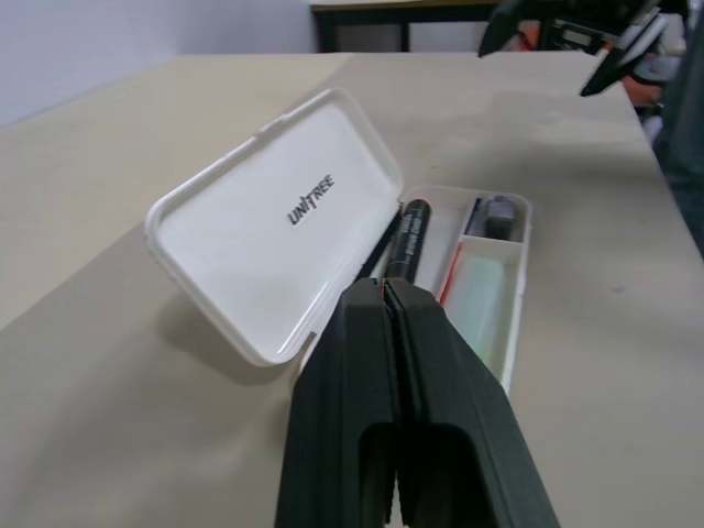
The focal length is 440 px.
Seen from the camera, of the point at (454, 367) and the point at (199, 358) the further one is the point at (199, 358).
The point at (189, 186) sits 18.2 centimeters from the camera.
From where the picture was taken, the point at (206, 208) is about 18.8 centimeters away.
The direct distance between the point at (359, 233) and the point at (199, 358) works out to 11.5 centimeters.
The camera depth at the point at (378, 221) is 28.1 centimeters.
The camera depth at the point at (359, 233) is 26.5 centimeters.
